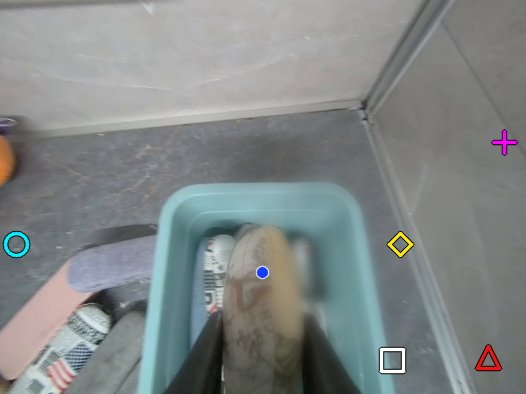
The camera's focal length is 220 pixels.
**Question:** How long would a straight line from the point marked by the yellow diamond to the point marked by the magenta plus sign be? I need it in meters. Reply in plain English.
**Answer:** Roughly 0.207m.

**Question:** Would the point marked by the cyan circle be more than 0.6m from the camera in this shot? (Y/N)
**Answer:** N

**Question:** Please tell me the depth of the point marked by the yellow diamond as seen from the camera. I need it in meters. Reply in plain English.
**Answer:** 0.420m.

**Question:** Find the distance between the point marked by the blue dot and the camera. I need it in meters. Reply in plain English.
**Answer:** Roughly 0.076m from the viewpoint.

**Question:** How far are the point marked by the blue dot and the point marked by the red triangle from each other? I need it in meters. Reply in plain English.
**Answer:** They're about 0.516m apart.

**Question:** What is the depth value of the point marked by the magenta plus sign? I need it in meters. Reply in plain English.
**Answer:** It's 0.308m away.

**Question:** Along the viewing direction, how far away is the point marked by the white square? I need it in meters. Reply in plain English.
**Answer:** I'd say 0.356m.

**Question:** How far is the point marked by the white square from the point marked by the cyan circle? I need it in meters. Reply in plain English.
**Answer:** ~0.671m

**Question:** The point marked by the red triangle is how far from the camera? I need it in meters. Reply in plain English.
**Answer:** It's 0.359m away.

